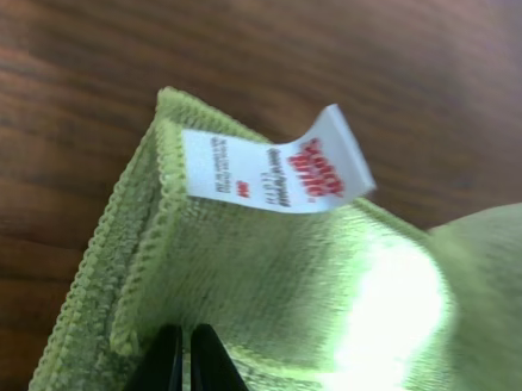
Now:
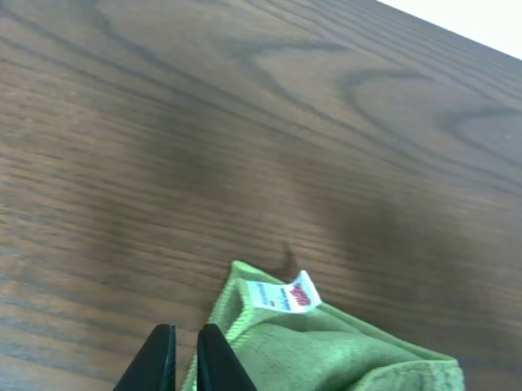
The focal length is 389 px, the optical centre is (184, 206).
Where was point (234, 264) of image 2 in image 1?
[162, 94]
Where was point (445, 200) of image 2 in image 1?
out of view
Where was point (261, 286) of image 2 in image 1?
[220, 145]
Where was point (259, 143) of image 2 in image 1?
out of view
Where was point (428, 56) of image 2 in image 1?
out of view
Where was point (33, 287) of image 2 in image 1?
out of view
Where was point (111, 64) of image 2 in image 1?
out of view
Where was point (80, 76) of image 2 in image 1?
out of view
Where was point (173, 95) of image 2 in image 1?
out of view
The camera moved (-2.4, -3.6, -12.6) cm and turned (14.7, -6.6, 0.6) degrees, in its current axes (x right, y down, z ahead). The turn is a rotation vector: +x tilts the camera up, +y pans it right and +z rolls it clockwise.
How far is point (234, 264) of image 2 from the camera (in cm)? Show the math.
Match in image 1: (162, 94)
Lens distortion: small
Corrected for the turn = (162, 94) rotated by (-14.7, 6.6, -0.6) degrees = (206, 197)
Disparity in y = 197 - 264 = -67 px
Pixels from centre = 197 - 206 = -9 px
Depth = (focal length * move down - pixels from centre * move ahead) / disparity = (389 * (-3.6) - (-9) * (-12.6)) / (-67) = (-1400.4 - 113.4) / (-67) = -1513.8 / (-67) = 22.6 cm
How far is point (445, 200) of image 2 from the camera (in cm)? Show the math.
Match in image 1: out of view, so can't triangulate
Depth: about 30.3 cm
